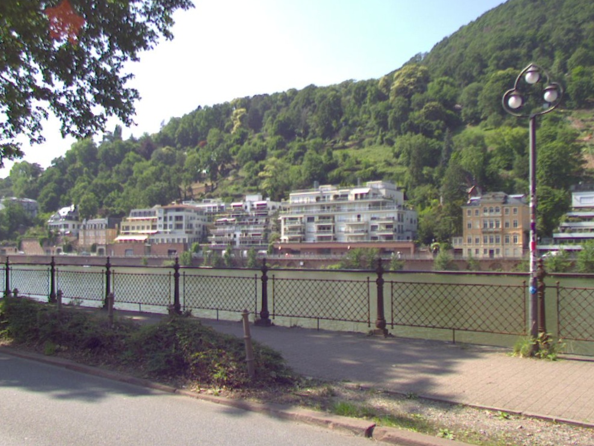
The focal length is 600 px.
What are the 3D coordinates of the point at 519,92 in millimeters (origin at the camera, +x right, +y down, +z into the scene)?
(3063, -1766, 8877)

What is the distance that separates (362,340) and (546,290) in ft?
9.26

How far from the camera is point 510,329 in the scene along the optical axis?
9.42 meters

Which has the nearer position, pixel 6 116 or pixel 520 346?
pixel 520 346

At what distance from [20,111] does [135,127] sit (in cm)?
924

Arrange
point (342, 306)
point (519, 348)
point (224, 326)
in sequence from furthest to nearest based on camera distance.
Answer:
point (224, 326) > point (342, 306) > point (519, 348)

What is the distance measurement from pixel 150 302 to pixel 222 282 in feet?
7.33

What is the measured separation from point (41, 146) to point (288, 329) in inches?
659

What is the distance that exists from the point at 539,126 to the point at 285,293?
16.8 ft

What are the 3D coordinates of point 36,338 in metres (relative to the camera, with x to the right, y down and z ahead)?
(-4.19, 1.81, 9.19)

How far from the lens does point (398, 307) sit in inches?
404

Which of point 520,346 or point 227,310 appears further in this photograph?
point 227,310

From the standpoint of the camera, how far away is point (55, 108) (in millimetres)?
21972

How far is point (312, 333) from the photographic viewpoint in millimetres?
10861

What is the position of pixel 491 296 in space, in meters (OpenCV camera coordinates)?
(2.88, 1.08, 9.41)

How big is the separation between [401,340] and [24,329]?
6115mm

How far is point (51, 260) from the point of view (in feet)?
52.6

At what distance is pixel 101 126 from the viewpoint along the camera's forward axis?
2195 cm

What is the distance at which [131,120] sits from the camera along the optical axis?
71.8 ft

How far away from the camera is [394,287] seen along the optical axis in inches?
402

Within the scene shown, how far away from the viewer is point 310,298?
11265 millimetres

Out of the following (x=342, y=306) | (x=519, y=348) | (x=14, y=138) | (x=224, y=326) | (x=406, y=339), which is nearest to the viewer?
(x=519, y=348)
